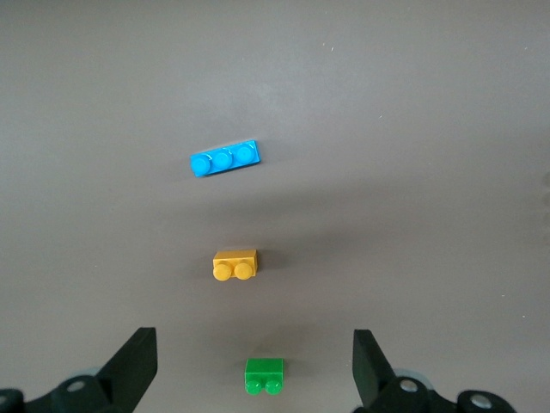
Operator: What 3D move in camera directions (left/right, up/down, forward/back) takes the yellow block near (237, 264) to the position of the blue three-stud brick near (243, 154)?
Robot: right 0.5 inches, up 6.2 inches and back 1.6 inches
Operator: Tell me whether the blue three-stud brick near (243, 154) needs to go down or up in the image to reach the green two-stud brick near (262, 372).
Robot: down
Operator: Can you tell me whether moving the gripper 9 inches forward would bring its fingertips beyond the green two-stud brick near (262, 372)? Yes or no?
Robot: no
